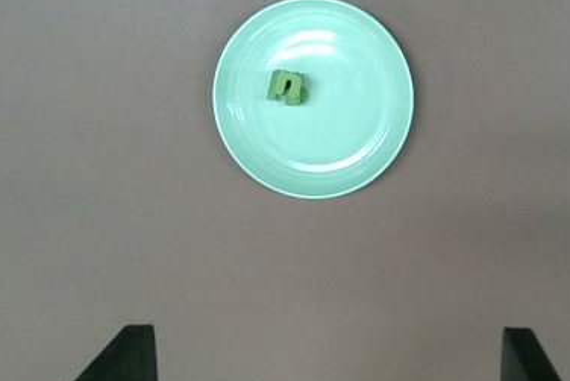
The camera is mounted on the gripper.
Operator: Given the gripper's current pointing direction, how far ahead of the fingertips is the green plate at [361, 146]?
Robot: ~44.5 centimeters
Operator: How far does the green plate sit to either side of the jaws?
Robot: Right: 0.5 centimeters
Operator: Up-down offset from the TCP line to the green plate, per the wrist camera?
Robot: Up: 1.5 centimeters
